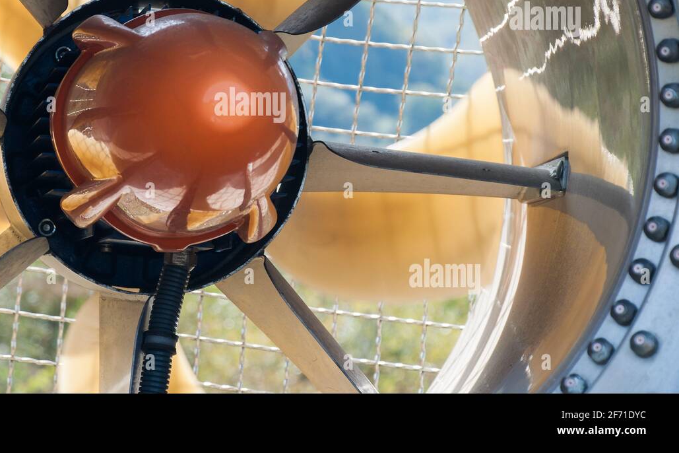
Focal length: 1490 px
### Can you estimate how far the orange hub cap at (175, 127) is from the black hub housing at (55, 183)?
0.22 metres

### is the orange hub cap at (175, 127) over 0.094 metres wide
(yes/no)
yes

### For a 0.65 metres opening, is the black hub housing at (55, 183) narrow enough? (yes/no)
yes

